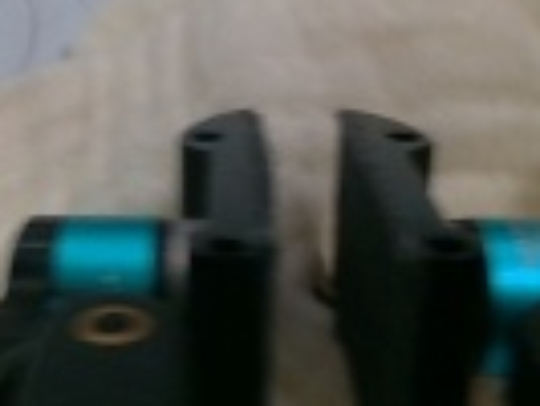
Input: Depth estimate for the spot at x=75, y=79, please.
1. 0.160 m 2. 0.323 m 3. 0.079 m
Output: 1
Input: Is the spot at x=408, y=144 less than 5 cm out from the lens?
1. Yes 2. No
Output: 2
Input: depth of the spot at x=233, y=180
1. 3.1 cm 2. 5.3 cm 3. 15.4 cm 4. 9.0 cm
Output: 4
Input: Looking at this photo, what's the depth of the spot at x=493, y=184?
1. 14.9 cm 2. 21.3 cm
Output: 1
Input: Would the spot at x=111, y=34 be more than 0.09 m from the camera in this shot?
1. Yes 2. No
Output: 1
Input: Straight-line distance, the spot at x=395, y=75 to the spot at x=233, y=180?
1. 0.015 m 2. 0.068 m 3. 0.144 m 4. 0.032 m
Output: 2
